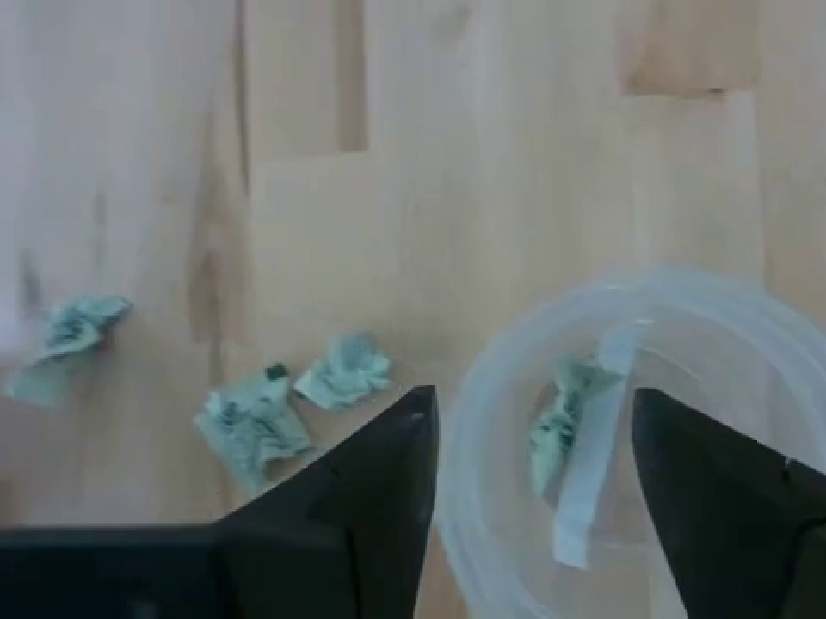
Forward gap along the tool axis between gripper tips and the crumpled green sachet at pixel (567,422) (cm)? Round it.
about 7 cm
Would you say the end effector should go up or down, in its camera view, to point directly at the crumpled green sachet at pixel (567,422)?
down
Is the crumpled green sachet at pixel (567,422) leftward or rightward of the gripper?
right
